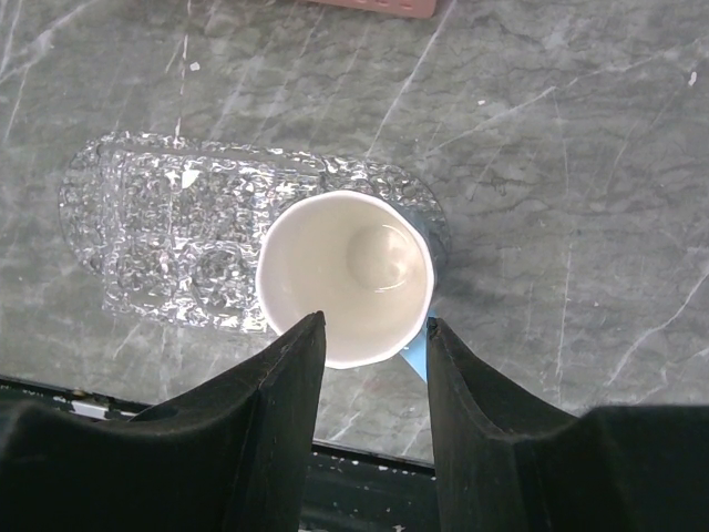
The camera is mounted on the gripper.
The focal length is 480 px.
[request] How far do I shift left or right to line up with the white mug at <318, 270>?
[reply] Roughly 35 millimetres to the left.
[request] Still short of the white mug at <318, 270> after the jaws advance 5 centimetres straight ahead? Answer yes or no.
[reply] yes
